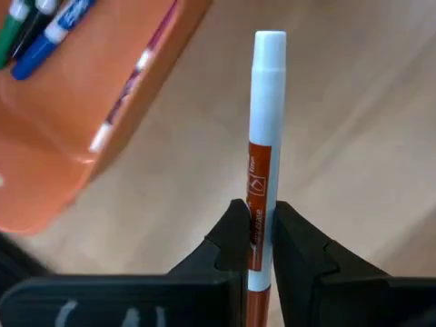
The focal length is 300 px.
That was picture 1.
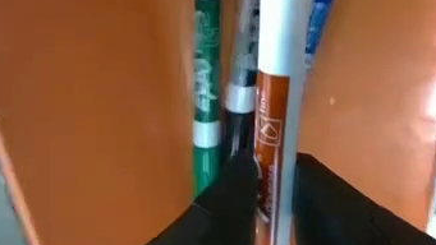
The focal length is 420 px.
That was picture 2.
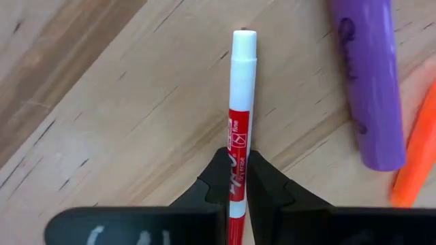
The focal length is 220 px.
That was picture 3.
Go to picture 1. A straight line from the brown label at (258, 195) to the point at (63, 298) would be 6.3cm long.
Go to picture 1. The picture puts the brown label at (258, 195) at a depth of 9.0cm.
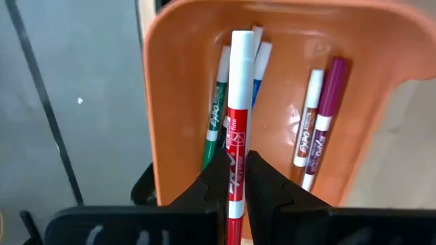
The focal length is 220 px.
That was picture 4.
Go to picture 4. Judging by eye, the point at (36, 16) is 115.8cm from the camera.
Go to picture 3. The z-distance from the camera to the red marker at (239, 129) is 9.3cm.
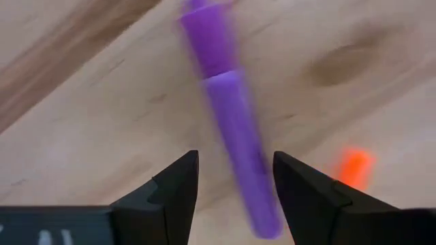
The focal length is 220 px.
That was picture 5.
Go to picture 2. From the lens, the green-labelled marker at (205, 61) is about 14.7cm away.
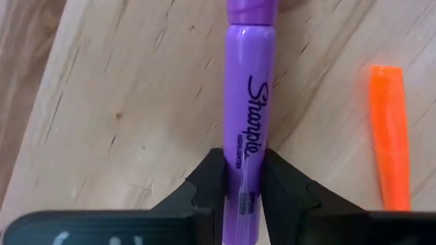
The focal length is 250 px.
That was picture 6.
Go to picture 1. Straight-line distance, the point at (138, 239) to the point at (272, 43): 21.8cm.
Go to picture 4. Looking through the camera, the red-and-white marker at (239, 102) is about 8.9cm away.
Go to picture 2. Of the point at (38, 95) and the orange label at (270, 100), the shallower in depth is the orange label at (270, 100).
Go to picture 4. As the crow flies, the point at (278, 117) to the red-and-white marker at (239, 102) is 11.3cm.
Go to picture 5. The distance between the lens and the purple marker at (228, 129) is 10.9cm.
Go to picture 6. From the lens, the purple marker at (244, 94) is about 7.1cm away.
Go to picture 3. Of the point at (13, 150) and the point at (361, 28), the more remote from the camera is the point at (13, 150).
